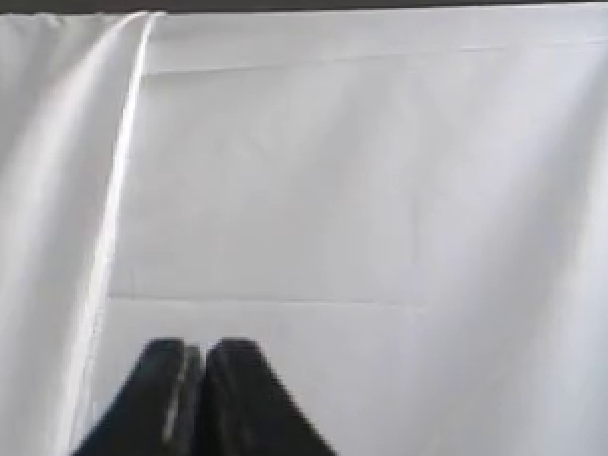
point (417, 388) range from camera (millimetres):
844
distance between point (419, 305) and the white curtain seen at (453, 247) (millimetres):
59
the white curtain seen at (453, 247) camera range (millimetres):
874
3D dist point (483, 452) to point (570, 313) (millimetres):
135
